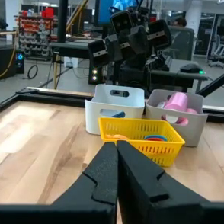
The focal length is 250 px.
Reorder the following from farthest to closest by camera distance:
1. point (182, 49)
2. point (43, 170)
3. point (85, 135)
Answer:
point (182, 49), point (85, 135), point (43, 170)

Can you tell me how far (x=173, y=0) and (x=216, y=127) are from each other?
13.484 ft

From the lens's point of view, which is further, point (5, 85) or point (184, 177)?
point (5, 85)

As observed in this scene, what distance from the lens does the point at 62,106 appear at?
75.9 cm

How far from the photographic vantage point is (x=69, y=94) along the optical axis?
836mm

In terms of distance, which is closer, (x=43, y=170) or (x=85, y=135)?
(x=43, y=170)

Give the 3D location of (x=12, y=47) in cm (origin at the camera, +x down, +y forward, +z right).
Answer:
(-103.8, 383.3, -160.7)

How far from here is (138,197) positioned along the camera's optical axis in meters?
0.069

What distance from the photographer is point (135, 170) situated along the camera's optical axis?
0.078m

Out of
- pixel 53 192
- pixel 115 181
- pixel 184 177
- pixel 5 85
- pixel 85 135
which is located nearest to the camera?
pixel 115 181

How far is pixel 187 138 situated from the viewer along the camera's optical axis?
0.570 meters

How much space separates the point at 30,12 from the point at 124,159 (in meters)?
4.740

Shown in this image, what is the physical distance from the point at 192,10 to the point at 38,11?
2715 millimetres

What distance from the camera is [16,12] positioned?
14.274ft

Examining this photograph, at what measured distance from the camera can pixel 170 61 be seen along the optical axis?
1.369 m

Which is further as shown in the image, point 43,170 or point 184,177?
point 184,177

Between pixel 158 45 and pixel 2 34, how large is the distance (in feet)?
13.273

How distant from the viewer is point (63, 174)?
41.3 centimetres

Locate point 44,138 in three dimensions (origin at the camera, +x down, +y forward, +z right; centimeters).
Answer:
(5.8, 53.8, -15.1)

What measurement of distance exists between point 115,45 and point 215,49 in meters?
4.446

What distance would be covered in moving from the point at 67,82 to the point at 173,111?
3.269 meters

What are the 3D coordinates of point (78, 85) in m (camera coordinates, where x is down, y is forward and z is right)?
(-0.380, 3.535, -0.486)

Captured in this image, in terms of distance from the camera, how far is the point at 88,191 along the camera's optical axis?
0.207 ft
